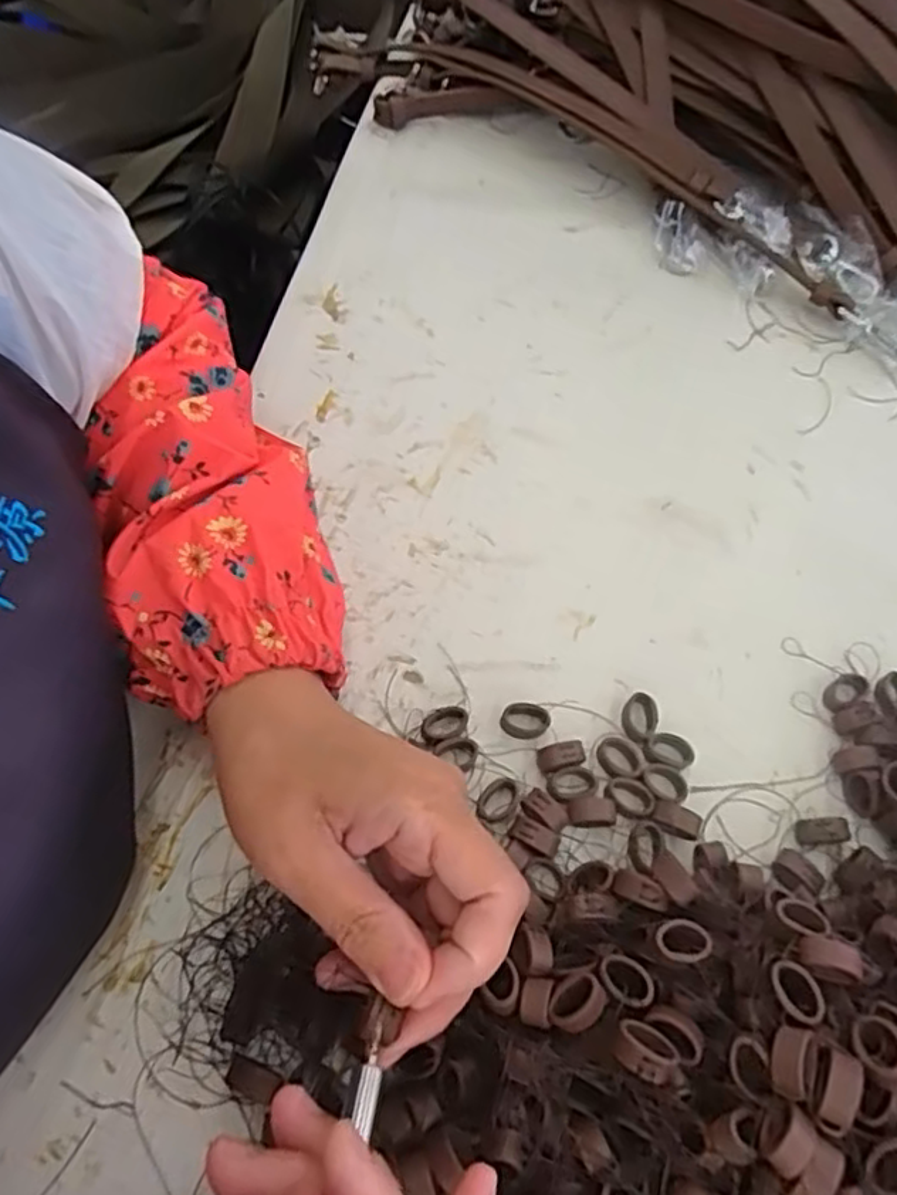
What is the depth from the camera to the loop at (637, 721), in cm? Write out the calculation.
Edges: (639, 692), (639, 744)
True size across the view: about 2.4 cm
Apparent size = 744 - 692 = 52 px
Focal length: about 800 px
Distance from the camera = focal length * true size / apparent size = 800 * 2.4 / 52 = 36.9 cm
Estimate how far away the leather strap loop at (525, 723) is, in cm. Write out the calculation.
Edges: (499, 721), (550, 721)
True size across the view: about 2.3 cm
Apparent size = 550 - 499 = 51 px
Distance from the camera = focal length * true size / apparent size = 800 * 2.3 / 51 = 36.1 cm
